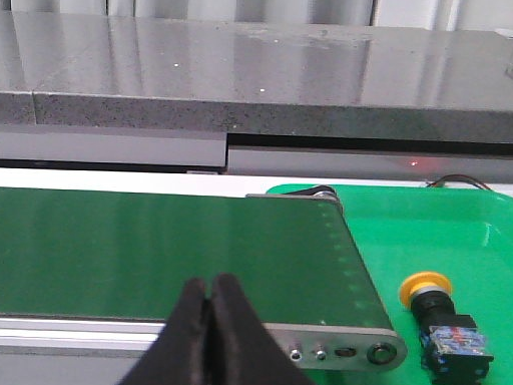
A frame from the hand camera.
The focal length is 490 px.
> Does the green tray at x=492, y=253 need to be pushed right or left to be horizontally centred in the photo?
left
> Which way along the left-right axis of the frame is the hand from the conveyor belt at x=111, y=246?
right
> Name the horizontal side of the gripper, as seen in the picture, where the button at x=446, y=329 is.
right
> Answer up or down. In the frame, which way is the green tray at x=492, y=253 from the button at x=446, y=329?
up
